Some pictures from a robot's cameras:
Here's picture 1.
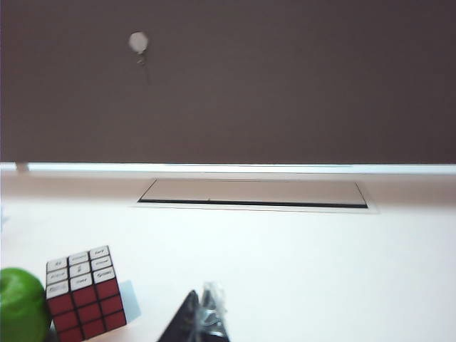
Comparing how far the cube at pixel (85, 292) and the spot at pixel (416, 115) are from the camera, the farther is the spot at pixel (416, 115).
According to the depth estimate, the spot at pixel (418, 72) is 20.6 inches from the camera.
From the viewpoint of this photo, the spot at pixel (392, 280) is 13.7 inches away.
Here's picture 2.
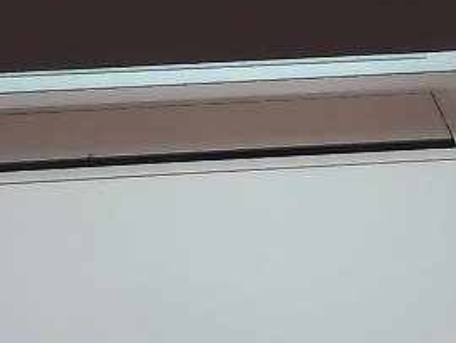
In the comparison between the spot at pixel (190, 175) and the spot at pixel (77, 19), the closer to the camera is the spot at pixel (190, 175).
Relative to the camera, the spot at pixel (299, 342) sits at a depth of 14.2 inches.
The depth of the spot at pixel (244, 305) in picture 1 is 12.8 inches.
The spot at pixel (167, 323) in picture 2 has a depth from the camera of 15.0 inches.
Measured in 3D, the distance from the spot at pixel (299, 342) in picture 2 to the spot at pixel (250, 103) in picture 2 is 10.5 inches.
